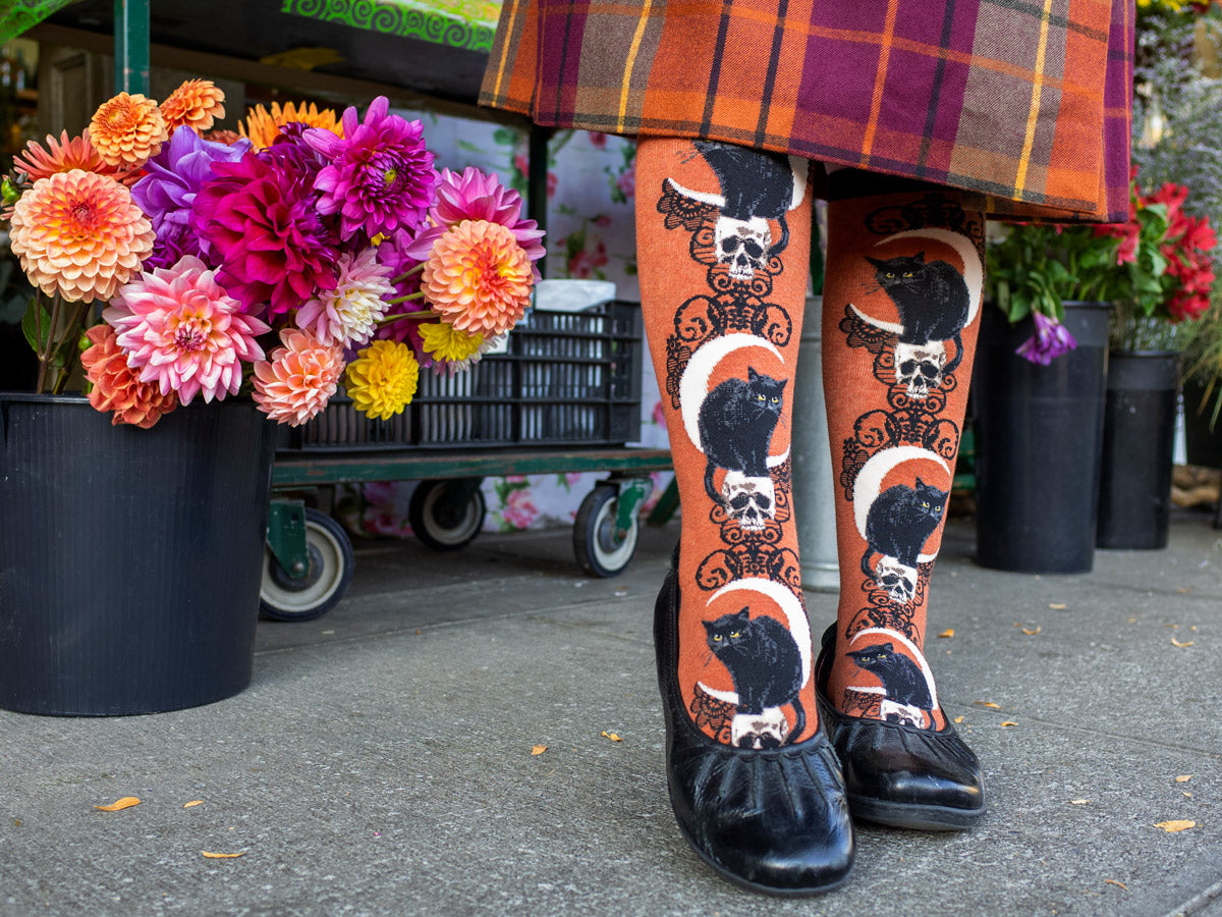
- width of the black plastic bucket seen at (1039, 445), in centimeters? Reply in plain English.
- The black plastic bucket seen at (1039, 445) measures 16.0 cm across.
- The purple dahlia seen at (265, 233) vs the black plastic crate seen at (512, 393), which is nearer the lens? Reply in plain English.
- Checking the purple dahlia seen at (265, 233) against the black plastic crate seen at (512, 393), the one with less depth is the purple dahlia.
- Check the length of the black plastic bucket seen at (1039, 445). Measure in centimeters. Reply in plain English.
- A ruler laid along the black plastic bucket seen at (1039, 445) would read about 34.4 cm.
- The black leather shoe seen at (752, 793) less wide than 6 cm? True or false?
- False.
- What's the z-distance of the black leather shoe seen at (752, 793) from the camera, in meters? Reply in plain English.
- From where the picture was taken, the black leather shoe seen at (752, 793) is about 1.005 m away.
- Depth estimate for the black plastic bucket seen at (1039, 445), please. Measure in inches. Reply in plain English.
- The distance from the camera to the black plastic bucket seen at (1039, 445) is 86.1 in.
